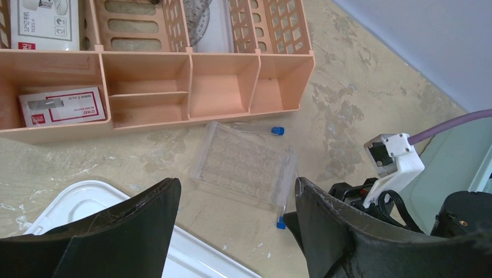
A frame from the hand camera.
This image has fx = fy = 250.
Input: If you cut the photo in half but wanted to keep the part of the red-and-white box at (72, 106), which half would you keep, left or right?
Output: left
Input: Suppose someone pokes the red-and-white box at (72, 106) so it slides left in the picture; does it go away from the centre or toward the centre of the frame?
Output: away from the centre
